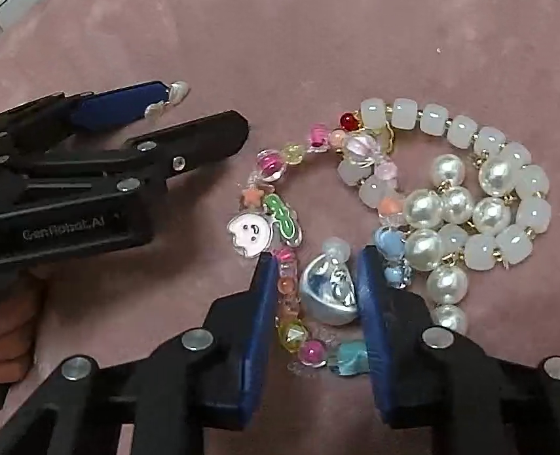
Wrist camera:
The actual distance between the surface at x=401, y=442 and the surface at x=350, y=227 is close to 0.06 meters.
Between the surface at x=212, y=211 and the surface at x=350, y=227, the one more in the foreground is the surface at x=350, y=227.
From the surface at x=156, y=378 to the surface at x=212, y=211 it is 0.08 meters.
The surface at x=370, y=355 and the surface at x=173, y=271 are 0.07 meters apart.
